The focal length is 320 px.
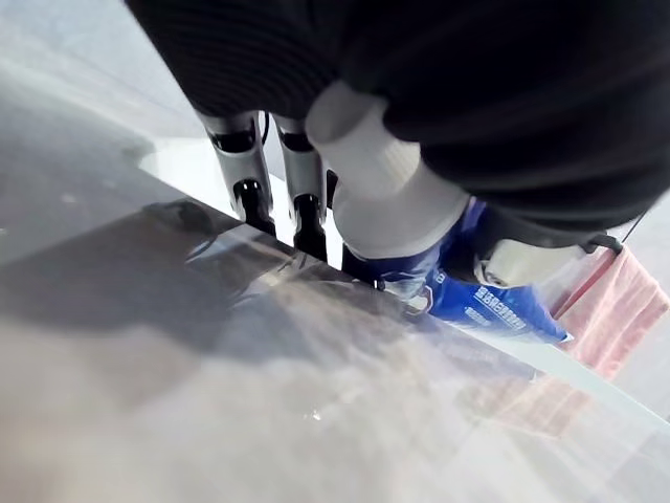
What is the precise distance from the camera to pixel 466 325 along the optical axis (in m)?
0.112

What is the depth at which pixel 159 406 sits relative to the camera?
57 millimetres

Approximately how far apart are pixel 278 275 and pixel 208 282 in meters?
0.026

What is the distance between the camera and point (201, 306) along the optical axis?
0.277ft

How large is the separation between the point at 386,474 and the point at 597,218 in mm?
73

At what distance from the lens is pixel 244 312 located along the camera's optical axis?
104 millimetres

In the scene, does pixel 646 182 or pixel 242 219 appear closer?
pixel 646 182

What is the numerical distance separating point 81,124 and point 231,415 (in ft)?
0.584

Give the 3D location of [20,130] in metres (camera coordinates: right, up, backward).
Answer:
(-0.113, 0.046, -0.110)

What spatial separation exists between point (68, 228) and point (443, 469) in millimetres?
136

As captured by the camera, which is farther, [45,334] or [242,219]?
[242,219]

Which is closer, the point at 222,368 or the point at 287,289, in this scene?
the point at 222,368

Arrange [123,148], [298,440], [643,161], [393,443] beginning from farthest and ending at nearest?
[123,148] > [393,443] > [298,440] > [643,161]

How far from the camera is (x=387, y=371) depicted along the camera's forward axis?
0.119m

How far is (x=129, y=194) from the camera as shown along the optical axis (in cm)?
11.6

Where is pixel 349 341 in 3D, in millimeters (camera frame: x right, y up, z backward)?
(2, -33, -131)

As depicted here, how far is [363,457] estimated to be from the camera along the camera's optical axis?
0.076m

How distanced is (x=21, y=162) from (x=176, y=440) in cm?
9.6

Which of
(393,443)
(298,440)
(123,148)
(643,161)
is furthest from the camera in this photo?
(123,148)

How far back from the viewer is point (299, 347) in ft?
0.365

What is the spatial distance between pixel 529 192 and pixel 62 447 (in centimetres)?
9.7

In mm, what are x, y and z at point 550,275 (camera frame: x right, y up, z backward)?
(51, -3, -78)

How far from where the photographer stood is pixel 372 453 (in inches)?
3.16
